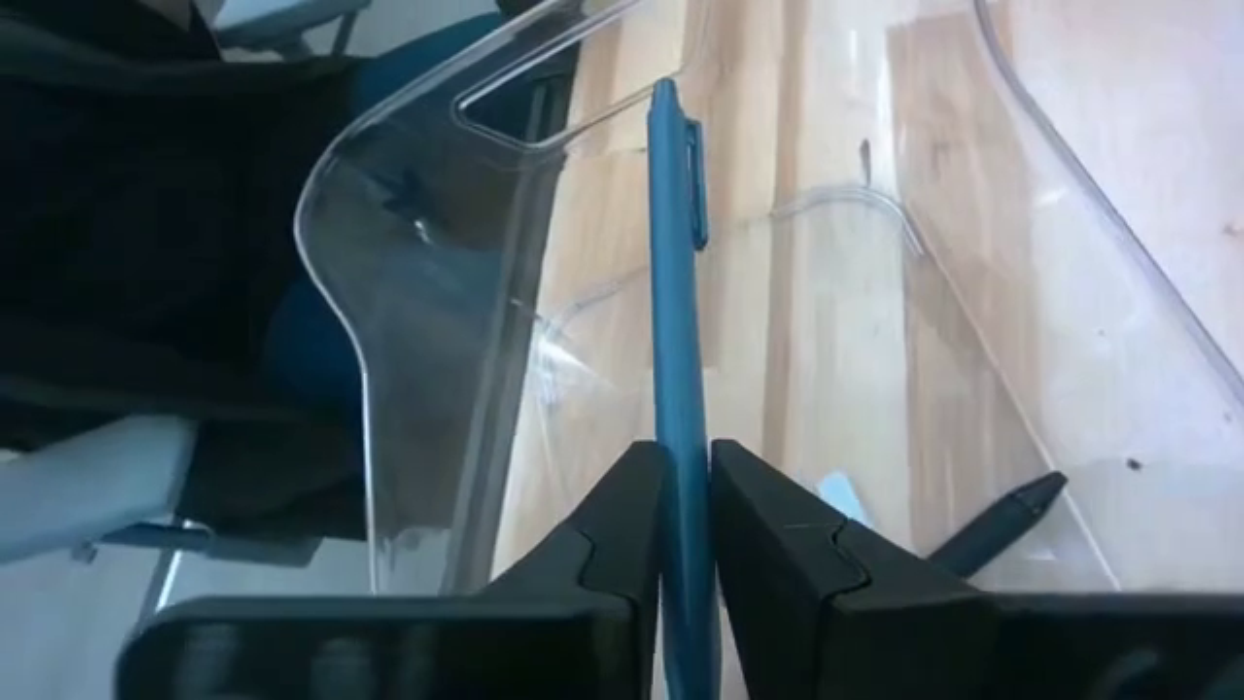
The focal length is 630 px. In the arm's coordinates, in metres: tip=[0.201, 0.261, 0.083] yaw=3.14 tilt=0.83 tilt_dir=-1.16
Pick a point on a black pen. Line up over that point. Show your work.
Black pen: pixel (1017, 512)
Spot straight below the gripper: (683, 460)
Gap right in the picture ~ 0.063 m
Gap up in the picture ~ 0.000 m
Picture right, in the arm's axes = (cos(yaw), sin(yaw)) = (cos(3.14), sin(3.14)) = (-1.000, 0.002)
Picture up, in the arm's axes = (-sin(yaw), cos(yaw)) = (-0.002, -1.000)
Move = gap right * picture right + gap up * picture up = 0.063 * (-1.000, 0.002) + 0.000 * (-0.002, -1.000) = (-0.063, 0.000) m
Goal = tip + move = (0.201, 0.261) + (-0.063, 0.000) = (0.138, 0.261) m
Distance to move = sqrt((-0.063)**2 + 0.000**2) = 0.063 m
Already lined up (within 0.02 m)? 0.063 >= 0.02, so no
